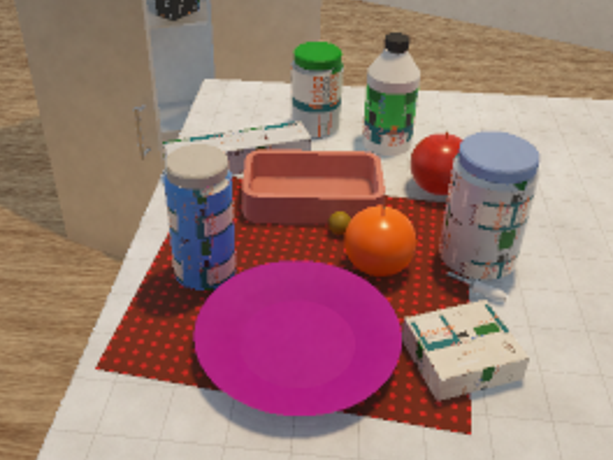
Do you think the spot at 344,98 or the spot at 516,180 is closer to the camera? The spot at 516,180.
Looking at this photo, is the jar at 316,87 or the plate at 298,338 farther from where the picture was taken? The jar.
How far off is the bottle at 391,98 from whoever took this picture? About 34.0in.
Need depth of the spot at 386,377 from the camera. About 23.9in.
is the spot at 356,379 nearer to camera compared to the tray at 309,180 Yes.
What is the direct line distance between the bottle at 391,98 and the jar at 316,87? About 3.8in.
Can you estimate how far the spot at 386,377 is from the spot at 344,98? About 21.0in.
